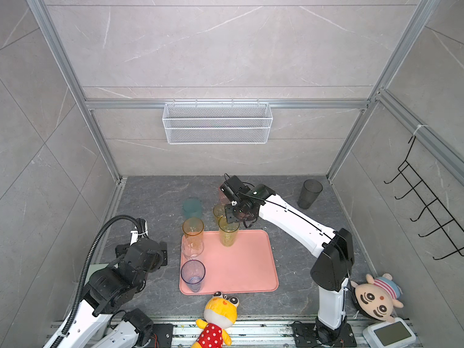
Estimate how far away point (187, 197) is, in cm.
115.0
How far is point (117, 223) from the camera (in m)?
1.05
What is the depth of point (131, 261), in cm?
49.0
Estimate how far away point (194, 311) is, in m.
0.80
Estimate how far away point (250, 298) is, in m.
0.83
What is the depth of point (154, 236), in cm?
99.8
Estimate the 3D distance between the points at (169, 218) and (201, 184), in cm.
26.0
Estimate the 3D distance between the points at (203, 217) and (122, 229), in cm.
38.0
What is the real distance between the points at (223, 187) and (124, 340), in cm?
49.8
